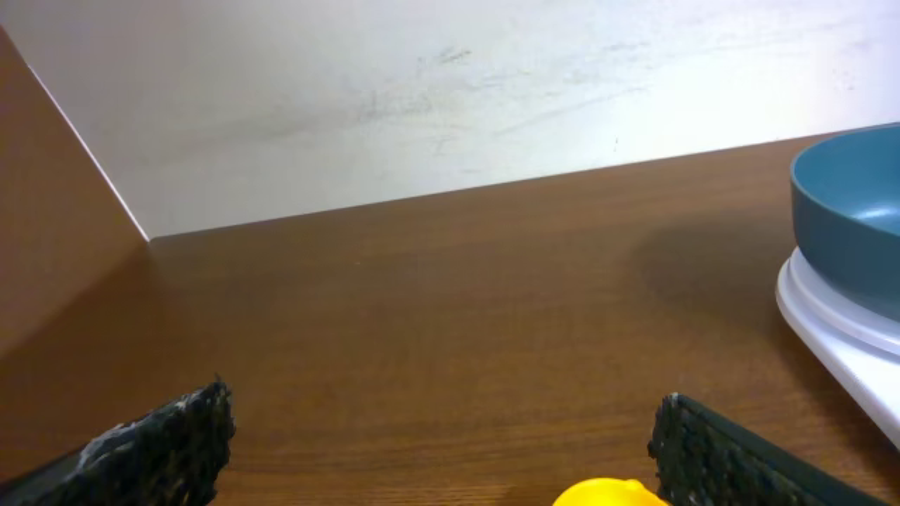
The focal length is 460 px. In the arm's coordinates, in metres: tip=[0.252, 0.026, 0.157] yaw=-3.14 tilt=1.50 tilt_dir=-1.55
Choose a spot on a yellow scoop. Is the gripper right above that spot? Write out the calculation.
Yellow scoop: at (592, 487)
Where the gripper would land: below the image
Gap right in the image ≈ 0.039 m
Gap up in the image ≈ 0.061 m
Image right, in the arm's axes = (cos(yaw), sin(yaw)) = (cos(-3.14), sin(-3.14)) = (-1.000, -0.002)
Image up, in the arm's axes = (-sin(yaw), cos(yaw)) = (0.002, -1.000)
Move = gap right * image right + gap up * image up = 0.039 * (-1.000, -0.002) + 0.061 * (0.002, -1.000) = (-0.039, -0.061) m
Target = tip + move = (0.252, 0.026) + (-0.039, -0.061) = (0.213, -0.035) m
Distance to move = sqrt((-0.039)^2 + (-0.061)^2) = 0.072 m
Lined up (within 0.02 m)? 0.072 >= 0.02, so no
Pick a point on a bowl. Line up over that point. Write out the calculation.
Bowl: at (845, 170)
Where the gripper would land: below the image
Gap right in the image ≈ 0.261 m
Gap up in the image ≈ 0.235 m
Image right, in the arm's axes = (cos(yaw), sin(yaw)) = (cos(-3.14), sin(-3.14)) = (-1.000, -0.002)
Image up, in the arm's axes = (-sin(yaw), cos(yaw)) = (0.002, -1.000)
Move = gap right * image right + gap up * image up = 0.261 * (-1.000, -0.002) + 0.235 * (0.002, -1.000) = (-0.261, -0.236) m
Target = tip + move = (0.252, 0.026) + (-0.261, -0.236) = (-0.009, -0.210) m
Distance to move = sqrt((-0.261)^2 + (-0.236)^2) = 0.352 m
Lined up before the move (within 0.02 m)? 0.352 >= 0.02, so no
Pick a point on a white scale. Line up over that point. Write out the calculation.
White scale: at (848, 335)
Where the gripper would land: below the image
Gap right in the image ≈ 0.207 m
Gap up in the image ≈ 0.140 m
Image right, in the arm's axes = (cos(yaw), sin(yaw)) = (cos(-3.14), sin(-3.14)) = (-1.000, -0.002)
Image up, in the arm's axes = (-sin(yaw), cos(yaw)) = (0.002, -1.000)
Move = gap right * image right + gap up * image up = 0.207 * (-1.000, -0.002) + 0.140 * (0.002, -1.000) = (-0.207, -0.140) m
Target = tip + move = (0.252, 0.026) + (-0.207, -0.140) = (0.045, -0.114) m
Distance to move = sqrt((-0.207)^2 + (-0.140)^2) = 0.250 m
Lined up before the move (within 0.02 m)? 0.250 >= 0.02, so no
